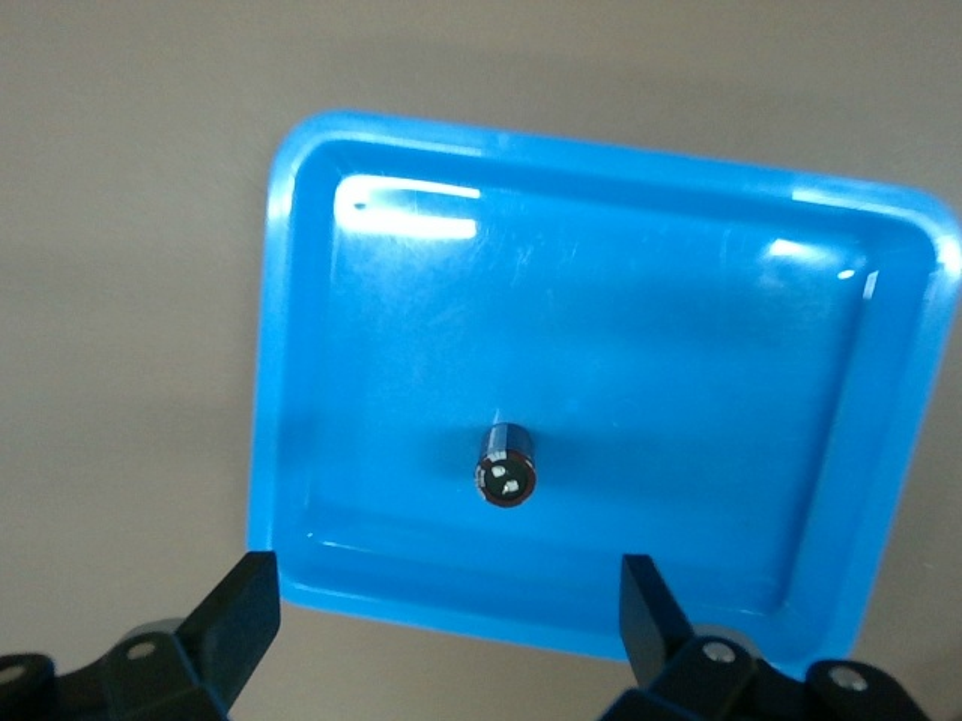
which direction should the robot hand go, and how much, to face the tray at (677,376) straight on
Answer:
115mm to the right and 43mm up
How far is the tray beyond where the jaws currently end, along the gripper axis?
Answer:
160mm
